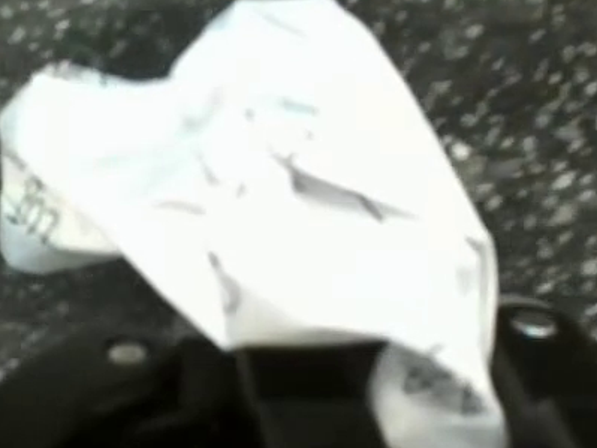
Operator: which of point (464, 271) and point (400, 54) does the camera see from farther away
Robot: point (400, 54)
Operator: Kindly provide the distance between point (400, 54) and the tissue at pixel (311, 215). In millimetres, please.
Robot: 37
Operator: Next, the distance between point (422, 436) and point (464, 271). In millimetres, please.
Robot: 20
